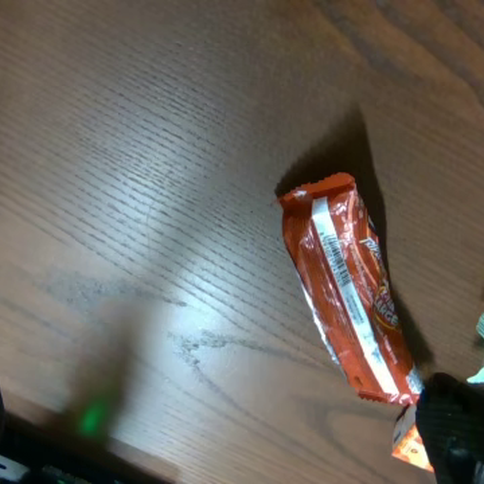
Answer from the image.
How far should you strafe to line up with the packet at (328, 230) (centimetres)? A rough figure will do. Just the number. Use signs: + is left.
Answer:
-7
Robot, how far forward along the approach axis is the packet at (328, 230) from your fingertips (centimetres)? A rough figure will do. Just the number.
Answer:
14
